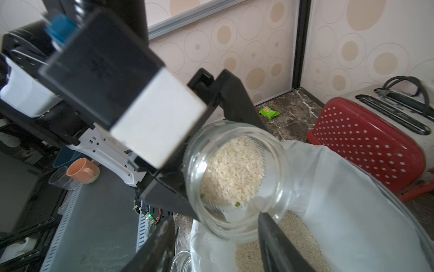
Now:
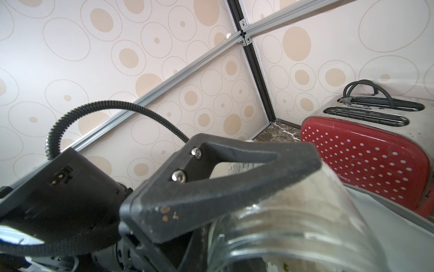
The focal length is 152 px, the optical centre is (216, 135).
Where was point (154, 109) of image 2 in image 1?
[184, 36]
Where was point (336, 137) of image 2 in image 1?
[355, 124]
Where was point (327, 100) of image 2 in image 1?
[363, 86]
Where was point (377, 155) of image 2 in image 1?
[383, 151]
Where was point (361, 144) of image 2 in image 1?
[375, 138]
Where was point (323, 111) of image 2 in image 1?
[355, 97]
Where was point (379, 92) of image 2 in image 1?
[420, 95]
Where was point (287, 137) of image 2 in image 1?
[304, 109]
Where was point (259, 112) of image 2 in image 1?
[286, 74]
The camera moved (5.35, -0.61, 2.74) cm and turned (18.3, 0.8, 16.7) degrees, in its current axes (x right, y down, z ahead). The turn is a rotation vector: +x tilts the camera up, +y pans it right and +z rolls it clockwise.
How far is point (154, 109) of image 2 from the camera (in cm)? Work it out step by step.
In image 1: (184, 36)
Lens distortion: small, but non-square pixels can throw off triangulation
Depth ≈ 60.2 cm
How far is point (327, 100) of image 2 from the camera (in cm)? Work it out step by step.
In image 1: (363, 86)
Lens distortion: small
With the camera's turn undone = (363, 86) rotated by (-18.3, -0.8, -16.7) degrees = (335, 100)
Disparity in x = 335 - 327 = 8 px, too small to triangulate
Depth ≈ 53.0 cm
